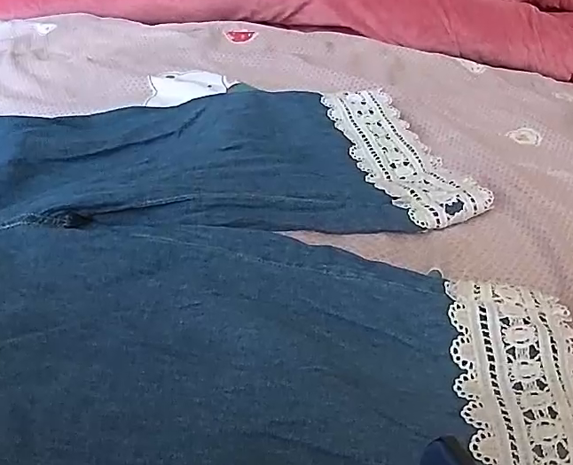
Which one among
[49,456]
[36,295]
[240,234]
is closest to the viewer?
[49,456]

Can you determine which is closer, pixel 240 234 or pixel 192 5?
pixel 240 234

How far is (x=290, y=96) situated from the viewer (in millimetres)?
495

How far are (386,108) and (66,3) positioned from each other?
0.549 metres

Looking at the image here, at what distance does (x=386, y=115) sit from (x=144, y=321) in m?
0.329

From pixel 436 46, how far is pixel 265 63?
0.987ft

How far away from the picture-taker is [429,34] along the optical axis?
0.743 m

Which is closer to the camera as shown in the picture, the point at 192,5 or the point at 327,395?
the point at 327,395

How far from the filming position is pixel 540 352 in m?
0.245

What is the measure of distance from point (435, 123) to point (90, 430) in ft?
1.350

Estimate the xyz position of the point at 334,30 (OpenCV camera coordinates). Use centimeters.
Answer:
(7.7, -29.2, 75.2)

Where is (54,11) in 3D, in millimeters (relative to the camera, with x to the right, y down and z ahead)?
(-345, -355, 747)

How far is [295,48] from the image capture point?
2.109ft

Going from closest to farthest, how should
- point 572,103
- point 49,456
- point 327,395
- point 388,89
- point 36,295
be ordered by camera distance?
point 49,456
point 327,395
point 36,295
point 388,89
point 572,103

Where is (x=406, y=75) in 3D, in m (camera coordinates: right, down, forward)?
(0.141, -0.180, 0.599)

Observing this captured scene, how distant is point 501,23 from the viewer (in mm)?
770

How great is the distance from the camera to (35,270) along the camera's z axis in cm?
27.1

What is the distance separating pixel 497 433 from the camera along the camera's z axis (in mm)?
206

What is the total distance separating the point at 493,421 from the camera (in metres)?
0.212

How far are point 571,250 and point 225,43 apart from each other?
1.555ft

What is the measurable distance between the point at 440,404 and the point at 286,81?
405 mm

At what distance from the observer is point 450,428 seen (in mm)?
207

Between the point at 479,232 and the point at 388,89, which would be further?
the point at 388,89
